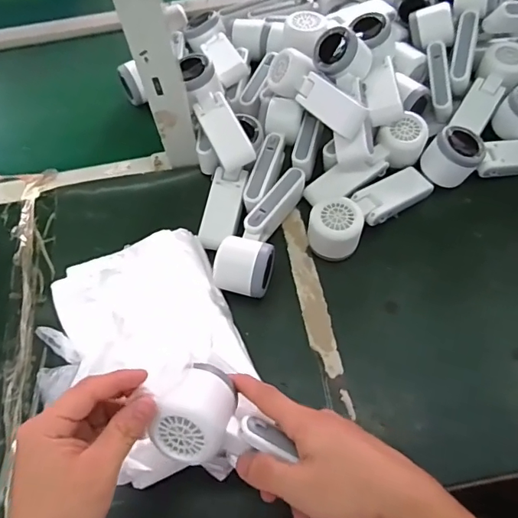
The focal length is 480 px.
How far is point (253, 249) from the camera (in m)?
0.509
